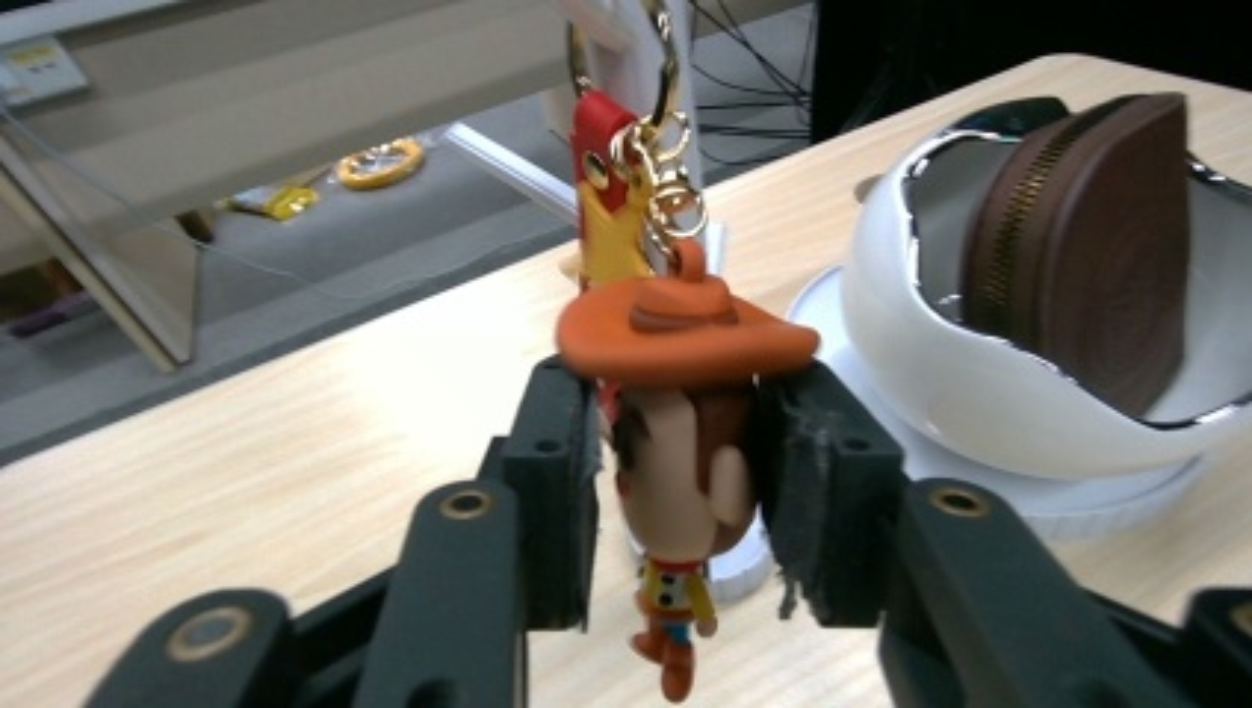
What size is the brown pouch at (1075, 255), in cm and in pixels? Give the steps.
Actual span ≈ 7.8 cm
Edges: (1068, 372), (1085, 110)
Span in pixels = √((1085 - 1068)² + (372 - 110)²) = 263 px
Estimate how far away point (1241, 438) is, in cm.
24.8
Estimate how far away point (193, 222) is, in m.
1.93
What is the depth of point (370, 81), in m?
1.34
